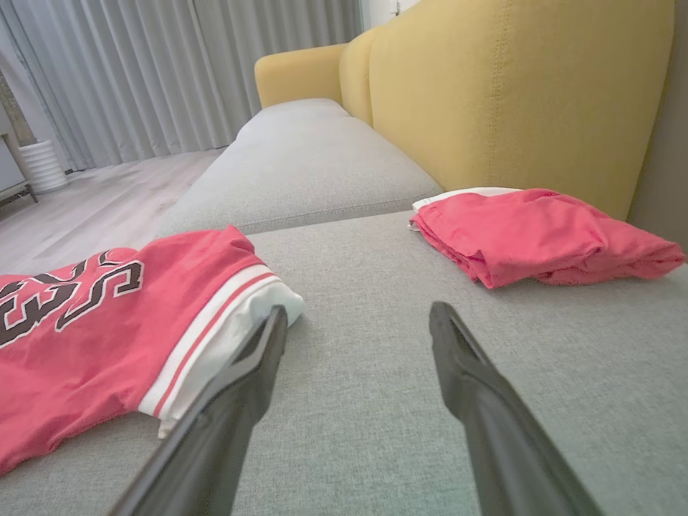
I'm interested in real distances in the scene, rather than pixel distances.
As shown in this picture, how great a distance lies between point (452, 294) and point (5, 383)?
30.7 centimetres

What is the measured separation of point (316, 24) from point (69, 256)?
2851 mm

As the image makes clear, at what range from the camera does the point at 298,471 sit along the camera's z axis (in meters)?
0.17

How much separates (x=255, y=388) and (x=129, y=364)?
0.569 ft

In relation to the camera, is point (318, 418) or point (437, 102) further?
point (437, 102)

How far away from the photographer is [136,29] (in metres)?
3.13

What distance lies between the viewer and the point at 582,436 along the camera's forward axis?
0.541 ft

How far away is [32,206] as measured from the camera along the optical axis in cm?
249.7

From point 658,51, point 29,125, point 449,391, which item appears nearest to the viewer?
point 449,391

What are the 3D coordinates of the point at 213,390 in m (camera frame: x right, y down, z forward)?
(-0.028, 0.029, 0.075)

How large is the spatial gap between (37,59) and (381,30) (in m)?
3.48

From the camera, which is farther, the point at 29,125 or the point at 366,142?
the point at 29,125

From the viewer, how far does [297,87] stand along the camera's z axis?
2.65m

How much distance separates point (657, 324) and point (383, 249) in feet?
0.73

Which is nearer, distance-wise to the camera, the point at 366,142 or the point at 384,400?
the point at 384,400

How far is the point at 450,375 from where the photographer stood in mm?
83

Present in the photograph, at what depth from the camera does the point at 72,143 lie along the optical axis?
348.9 cm

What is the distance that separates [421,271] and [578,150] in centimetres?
44.9

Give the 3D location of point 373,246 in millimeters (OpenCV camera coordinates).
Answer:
(31, -11, 364)

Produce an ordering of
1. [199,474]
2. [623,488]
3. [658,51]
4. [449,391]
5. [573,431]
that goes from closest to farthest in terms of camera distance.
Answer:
[199,474] → [449,391] → [623,488] → [573,431] → [658,51]

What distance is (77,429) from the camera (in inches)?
7.59

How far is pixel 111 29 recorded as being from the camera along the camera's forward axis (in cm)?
311.1

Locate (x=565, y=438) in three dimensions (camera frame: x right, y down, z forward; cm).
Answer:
(11.1, 9.1, 16.5)
